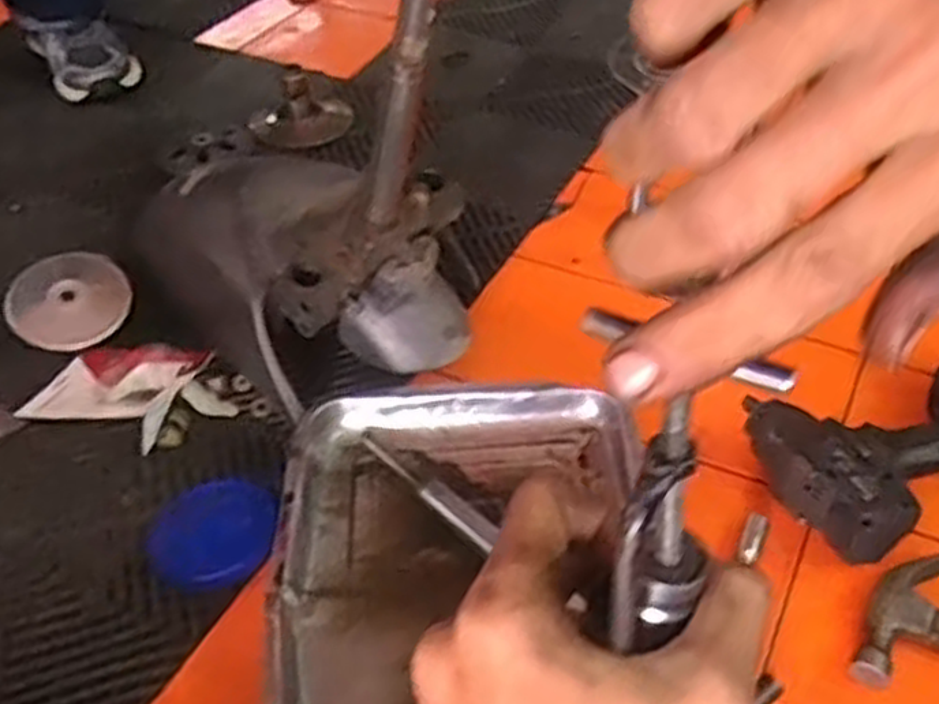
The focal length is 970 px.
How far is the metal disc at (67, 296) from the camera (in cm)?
97.4
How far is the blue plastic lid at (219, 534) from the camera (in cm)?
80.9
